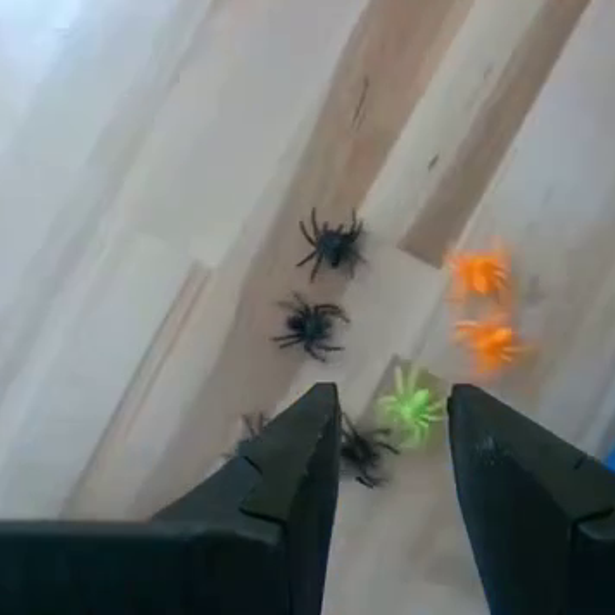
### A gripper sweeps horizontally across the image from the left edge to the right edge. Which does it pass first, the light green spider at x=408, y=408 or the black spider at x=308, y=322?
the black spider

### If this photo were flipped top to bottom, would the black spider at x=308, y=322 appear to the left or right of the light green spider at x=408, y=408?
left

